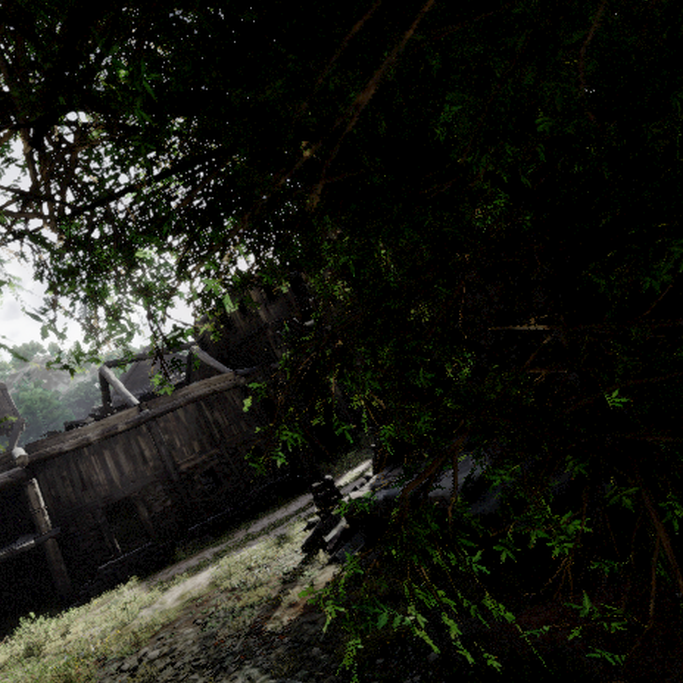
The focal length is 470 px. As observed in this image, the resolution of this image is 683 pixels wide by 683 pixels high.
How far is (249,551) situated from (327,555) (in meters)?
3.10

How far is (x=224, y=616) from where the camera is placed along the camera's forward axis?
29.4 feet

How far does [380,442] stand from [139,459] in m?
11.5

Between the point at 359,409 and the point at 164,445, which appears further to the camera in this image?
the point at 359,409

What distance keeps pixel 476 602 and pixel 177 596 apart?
25.2 ft

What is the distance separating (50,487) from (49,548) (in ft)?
9.88

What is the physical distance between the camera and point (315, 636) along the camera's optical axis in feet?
23.2

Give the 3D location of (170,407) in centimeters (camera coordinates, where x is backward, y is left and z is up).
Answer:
(-2008, 758, -295)

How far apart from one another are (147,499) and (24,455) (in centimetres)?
519

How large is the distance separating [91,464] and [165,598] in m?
8.95

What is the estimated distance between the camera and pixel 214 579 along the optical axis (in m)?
11.3

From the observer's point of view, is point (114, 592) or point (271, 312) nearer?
point (114, 592)

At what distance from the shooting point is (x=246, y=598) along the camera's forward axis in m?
9.13

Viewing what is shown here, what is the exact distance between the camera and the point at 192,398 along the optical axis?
815 inches

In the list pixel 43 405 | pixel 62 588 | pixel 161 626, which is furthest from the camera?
pixel 43 405

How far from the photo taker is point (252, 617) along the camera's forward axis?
840 centimetres

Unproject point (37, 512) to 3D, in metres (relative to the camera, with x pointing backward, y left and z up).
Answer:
(-14.60, 10.00, -5.68)

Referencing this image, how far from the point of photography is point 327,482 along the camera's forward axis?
41.1 feet

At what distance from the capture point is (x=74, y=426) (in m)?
20.0

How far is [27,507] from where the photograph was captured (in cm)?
1625

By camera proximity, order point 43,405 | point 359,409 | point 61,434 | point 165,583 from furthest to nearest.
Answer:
point 43,405, point 359,409, point 61,434, point 165,583

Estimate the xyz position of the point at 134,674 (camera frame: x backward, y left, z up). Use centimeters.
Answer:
(-770, 360, -581)

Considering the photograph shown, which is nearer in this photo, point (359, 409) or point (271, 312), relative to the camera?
point (271, 312)
